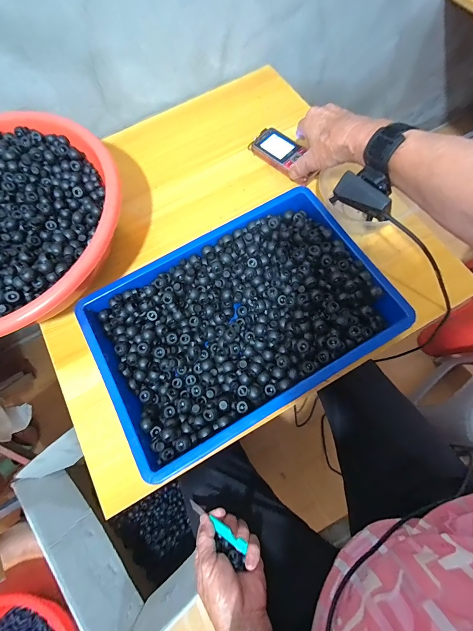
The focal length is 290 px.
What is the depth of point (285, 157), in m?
0.505
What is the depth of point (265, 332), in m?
0.368
